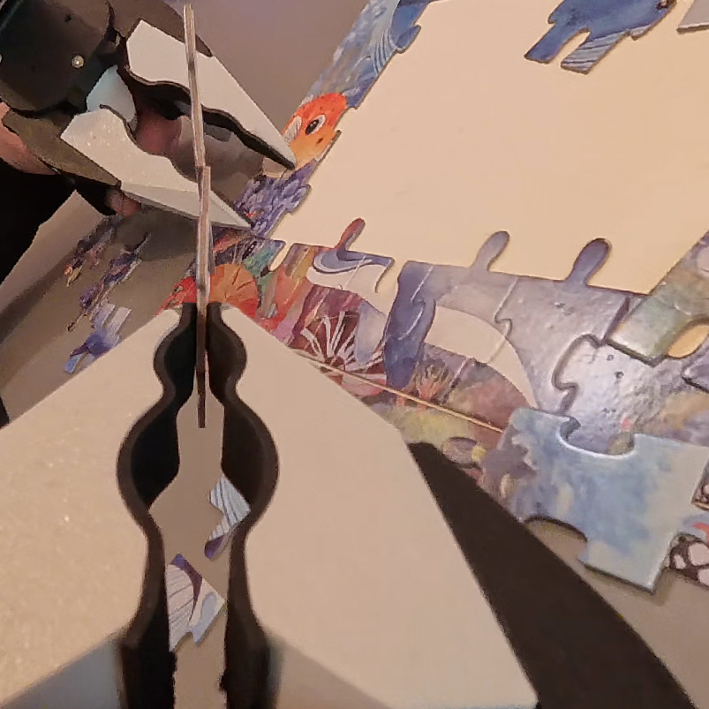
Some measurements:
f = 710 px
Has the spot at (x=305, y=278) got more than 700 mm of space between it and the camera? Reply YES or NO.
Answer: NO
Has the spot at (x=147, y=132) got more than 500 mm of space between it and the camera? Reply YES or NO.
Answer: NO
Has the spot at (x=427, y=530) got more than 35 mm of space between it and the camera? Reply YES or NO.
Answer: YES
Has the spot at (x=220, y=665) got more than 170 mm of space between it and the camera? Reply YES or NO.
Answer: YES
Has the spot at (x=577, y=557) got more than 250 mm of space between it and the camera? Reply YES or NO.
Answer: NO
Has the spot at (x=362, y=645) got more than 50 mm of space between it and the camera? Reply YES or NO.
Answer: YES
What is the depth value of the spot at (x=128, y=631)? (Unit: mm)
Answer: 66 mm
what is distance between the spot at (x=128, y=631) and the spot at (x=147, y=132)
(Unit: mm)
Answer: 342 mm
